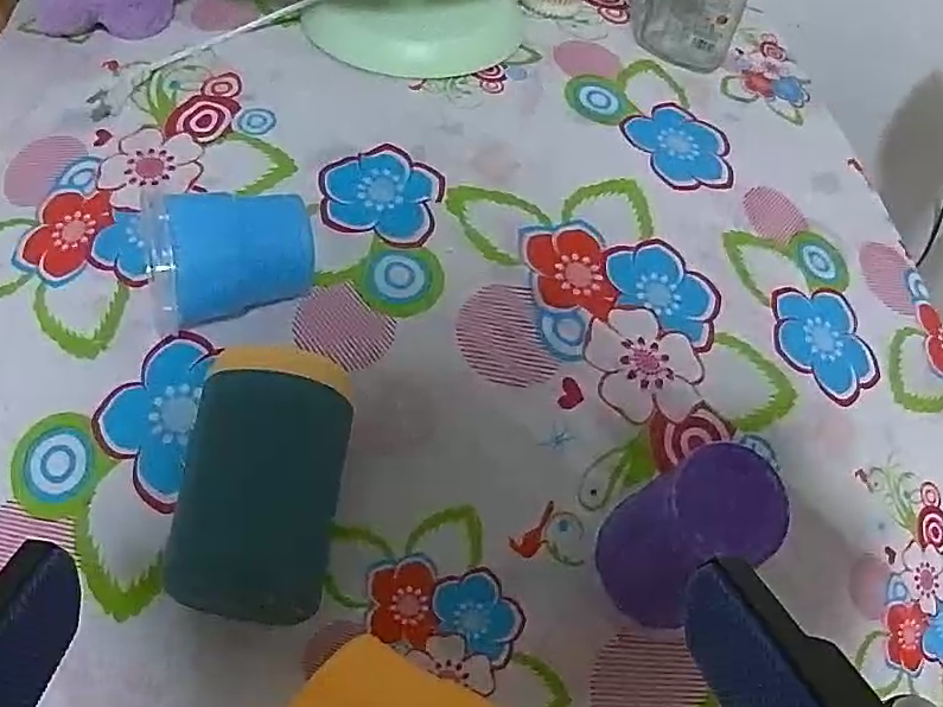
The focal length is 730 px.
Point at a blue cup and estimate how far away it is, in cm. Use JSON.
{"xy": [235, 258], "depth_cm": 34.3}
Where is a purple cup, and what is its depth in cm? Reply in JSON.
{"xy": [690, 530], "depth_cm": 24.5}
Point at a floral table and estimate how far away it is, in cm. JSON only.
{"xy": [726, 174], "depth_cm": 46.5}
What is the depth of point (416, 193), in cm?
44.0
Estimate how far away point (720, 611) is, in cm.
9.4
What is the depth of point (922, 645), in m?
0.285
